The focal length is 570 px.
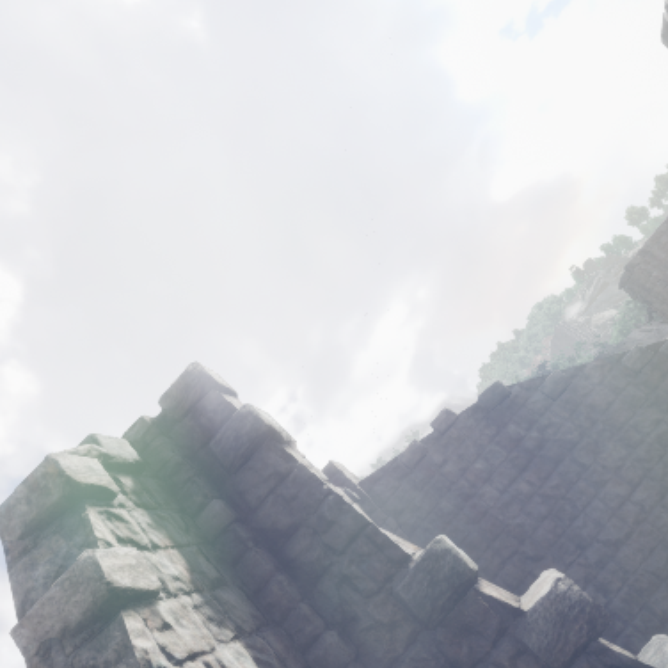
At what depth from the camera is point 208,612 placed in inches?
181

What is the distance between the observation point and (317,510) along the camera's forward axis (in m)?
5.94

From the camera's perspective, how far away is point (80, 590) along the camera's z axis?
3700mm

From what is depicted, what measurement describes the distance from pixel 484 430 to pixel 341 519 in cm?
954

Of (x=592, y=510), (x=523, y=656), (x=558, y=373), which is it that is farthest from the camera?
(x=558, y=373)

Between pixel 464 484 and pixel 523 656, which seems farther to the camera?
pixel 464 484

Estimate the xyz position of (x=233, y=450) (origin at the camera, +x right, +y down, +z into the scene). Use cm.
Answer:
(-115, 127, 630)

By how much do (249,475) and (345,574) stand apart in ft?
4.63

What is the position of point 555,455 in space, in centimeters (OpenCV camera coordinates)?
(510, 281, 1411)

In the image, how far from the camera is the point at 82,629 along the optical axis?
11.9 feet

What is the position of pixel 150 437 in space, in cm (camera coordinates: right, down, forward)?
(-212, 117, 637)

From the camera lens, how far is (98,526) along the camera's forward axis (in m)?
4.33

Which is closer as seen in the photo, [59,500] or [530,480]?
[59,500]

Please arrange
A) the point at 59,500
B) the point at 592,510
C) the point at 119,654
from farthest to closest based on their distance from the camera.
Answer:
the point at 592,510 > the point at 59,500 > the point at 119,654

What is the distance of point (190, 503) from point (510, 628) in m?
3.22

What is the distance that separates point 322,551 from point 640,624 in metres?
10.3

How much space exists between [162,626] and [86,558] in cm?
72

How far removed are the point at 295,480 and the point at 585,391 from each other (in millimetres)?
10454

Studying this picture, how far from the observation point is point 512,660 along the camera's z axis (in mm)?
5154

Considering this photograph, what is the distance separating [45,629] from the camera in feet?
12.1

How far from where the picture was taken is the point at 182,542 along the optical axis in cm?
526

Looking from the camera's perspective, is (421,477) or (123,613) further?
(421,477)

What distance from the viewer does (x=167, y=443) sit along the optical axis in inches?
250
